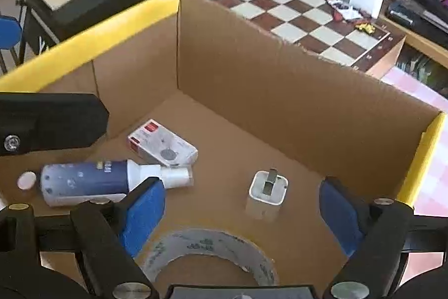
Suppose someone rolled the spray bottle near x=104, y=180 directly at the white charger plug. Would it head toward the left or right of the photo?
right
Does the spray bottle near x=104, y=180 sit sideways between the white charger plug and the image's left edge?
yes
